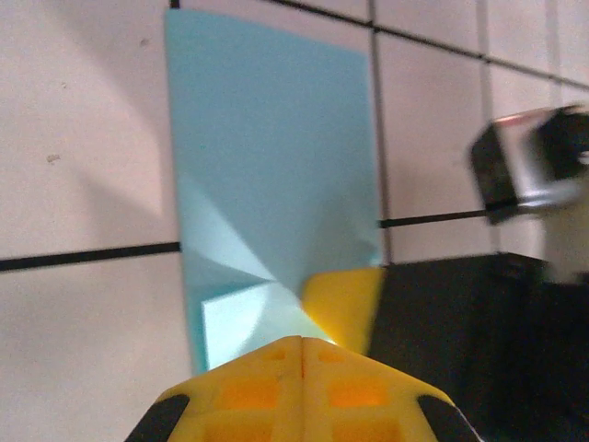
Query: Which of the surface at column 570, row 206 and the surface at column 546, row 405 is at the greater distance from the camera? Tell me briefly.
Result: The farther one is the surface at column 570, row 206.
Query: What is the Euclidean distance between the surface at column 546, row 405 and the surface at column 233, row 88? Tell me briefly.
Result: approx 14.6 centimeters
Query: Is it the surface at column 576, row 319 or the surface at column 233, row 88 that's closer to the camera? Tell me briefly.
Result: It's the surface at column 576, row 319.
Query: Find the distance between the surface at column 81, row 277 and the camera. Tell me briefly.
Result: The surface at column 81, row 277 sits about 11.5 centimeters away.
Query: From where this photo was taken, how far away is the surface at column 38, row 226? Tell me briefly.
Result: Around 10.9 centimeters.
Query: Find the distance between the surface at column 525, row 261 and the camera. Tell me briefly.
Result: Depth: 12.4 centimeters.
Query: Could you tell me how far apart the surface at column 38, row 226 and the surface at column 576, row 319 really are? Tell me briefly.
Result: About 16.2 centimeters.
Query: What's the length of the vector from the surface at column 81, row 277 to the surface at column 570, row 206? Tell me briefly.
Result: The distance is about 17.2 centimeters.
